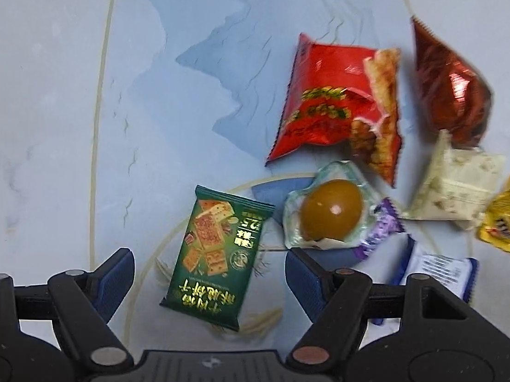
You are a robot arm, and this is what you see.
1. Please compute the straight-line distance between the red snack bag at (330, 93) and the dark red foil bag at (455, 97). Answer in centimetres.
9.8 cm
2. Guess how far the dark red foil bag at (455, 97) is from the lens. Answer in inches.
7.5 in
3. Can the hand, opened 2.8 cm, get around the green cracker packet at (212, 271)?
no
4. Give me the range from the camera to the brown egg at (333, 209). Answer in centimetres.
20.2 cm
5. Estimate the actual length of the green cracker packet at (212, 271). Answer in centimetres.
8.4 cm
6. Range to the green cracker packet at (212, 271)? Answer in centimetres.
21.3 cm
